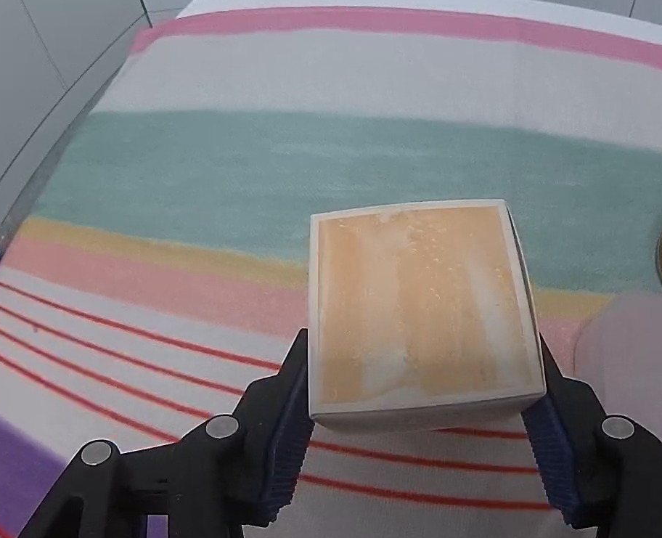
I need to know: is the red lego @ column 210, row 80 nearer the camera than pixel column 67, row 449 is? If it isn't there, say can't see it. can't see it
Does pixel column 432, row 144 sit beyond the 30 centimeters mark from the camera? No.
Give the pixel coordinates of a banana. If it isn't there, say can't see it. can't see it
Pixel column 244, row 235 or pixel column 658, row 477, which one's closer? Pixel column 658, row 477.
